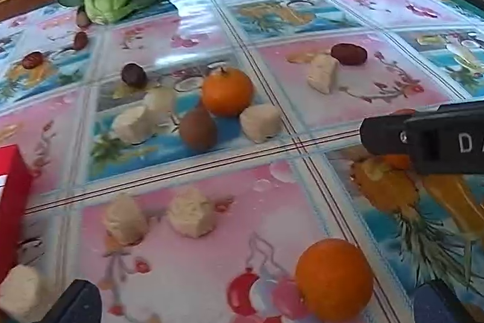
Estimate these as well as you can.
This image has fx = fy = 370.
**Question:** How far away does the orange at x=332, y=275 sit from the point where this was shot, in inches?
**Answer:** 5.0 inches

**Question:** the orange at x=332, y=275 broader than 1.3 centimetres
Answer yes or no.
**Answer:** yes

